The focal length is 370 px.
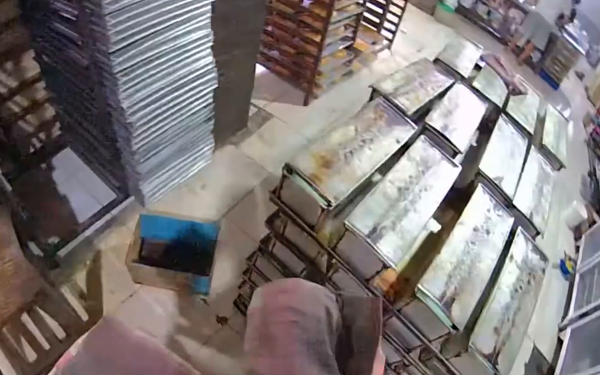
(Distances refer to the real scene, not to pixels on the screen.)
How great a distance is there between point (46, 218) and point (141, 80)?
1039 millimetres

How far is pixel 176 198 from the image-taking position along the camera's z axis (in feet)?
6.068

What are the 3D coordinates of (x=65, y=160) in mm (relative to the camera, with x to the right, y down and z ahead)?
(-1391, -206, 1889)

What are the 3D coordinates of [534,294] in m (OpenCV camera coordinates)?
(0.615, 0.227, 0.765)

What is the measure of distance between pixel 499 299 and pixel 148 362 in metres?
0.745

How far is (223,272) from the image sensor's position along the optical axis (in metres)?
1.582

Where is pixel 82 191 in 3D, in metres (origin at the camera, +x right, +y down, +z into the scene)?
(-1.171, -0.007, 1.749)

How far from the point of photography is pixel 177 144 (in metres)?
1.524

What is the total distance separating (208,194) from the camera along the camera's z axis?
191.7 cm

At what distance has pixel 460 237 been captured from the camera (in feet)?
2.617

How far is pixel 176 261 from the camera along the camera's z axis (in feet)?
4.710

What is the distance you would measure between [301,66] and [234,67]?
604 millimetres

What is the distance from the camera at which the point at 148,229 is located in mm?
1486

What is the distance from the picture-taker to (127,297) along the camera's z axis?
1.399 meters

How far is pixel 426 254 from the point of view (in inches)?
36.25

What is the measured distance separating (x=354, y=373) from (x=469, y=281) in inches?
17.80
